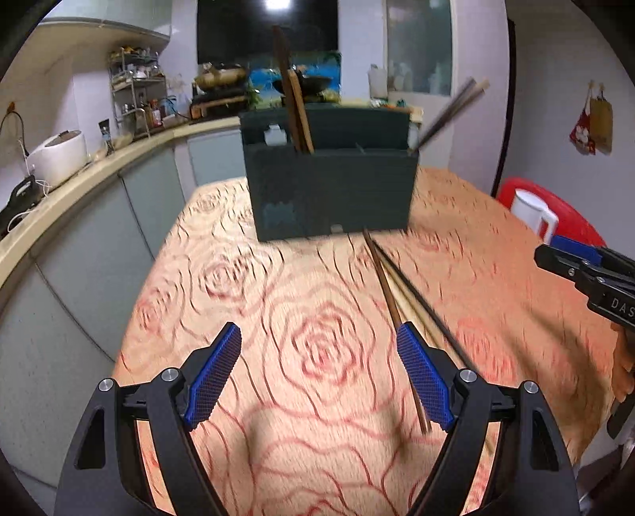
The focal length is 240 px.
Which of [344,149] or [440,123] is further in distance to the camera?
[344,149]

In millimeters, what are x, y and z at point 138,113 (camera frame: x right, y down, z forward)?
(-918, -772, 828)

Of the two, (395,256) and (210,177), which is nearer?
(395,256)

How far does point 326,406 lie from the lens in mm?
154

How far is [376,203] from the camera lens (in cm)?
29.7

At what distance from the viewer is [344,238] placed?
1.047 feet

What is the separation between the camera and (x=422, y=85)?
2.927 feet

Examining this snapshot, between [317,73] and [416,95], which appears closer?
[416,95]

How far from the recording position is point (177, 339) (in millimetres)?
196

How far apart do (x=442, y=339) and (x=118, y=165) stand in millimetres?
882

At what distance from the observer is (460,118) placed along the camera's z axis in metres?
0.73

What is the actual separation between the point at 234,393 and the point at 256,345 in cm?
4.8

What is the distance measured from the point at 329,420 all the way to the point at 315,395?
2.2 centimetres

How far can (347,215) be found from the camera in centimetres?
30.3

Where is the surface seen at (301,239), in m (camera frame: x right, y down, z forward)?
(-0.020, -0.031, 0.318)

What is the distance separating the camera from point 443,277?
25.5cm

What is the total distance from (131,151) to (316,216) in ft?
2.49
